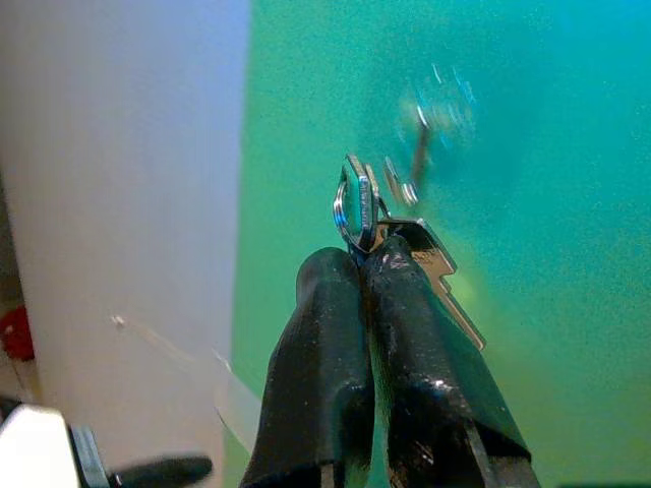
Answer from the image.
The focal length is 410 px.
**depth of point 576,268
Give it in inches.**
Around 4.5 in.

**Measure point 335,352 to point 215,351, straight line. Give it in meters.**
Around 0.254 m.

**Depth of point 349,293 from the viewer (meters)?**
Around 0.074 m.

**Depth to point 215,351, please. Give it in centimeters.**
Around 29.4 cm.

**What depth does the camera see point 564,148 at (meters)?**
Around 0.112 m.

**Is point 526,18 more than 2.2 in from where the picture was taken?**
Yep.

